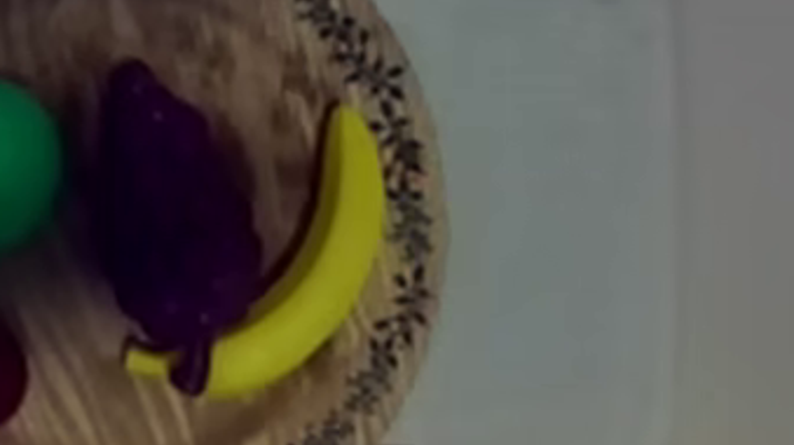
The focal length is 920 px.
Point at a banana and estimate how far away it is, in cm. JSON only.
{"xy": [303, 307], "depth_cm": 37.7}
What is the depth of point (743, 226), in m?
0.509
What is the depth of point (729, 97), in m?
0.511
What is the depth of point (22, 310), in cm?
35.1
